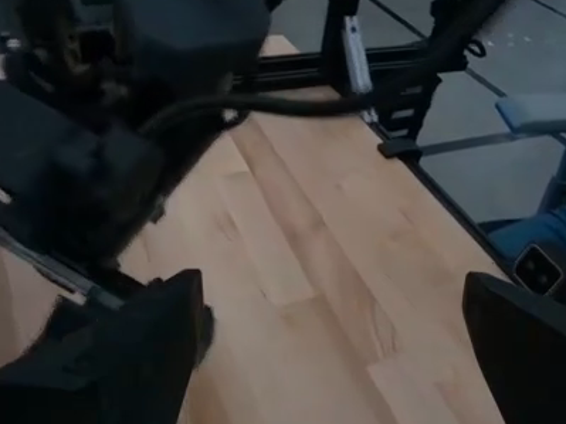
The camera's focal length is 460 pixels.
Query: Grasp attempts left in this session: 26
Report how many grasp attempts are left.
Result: 26 grasp attempts
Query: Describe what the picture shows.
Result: A dark robot arm with a black cable reaches over a light wooden tabletop, with dark gripper fingers at the bottom corners and part of a person in blue at the right edge.
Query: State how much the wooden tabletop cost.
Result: The photo can't show what the tabletop cost, so I can't tell.
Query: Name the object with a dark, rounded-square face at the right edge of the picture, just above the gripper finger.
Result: What looks like a smartwatch
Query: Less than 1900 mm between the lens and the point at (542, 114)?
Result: yes
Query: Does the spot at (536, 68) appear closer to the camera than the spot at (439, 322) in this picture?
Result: no
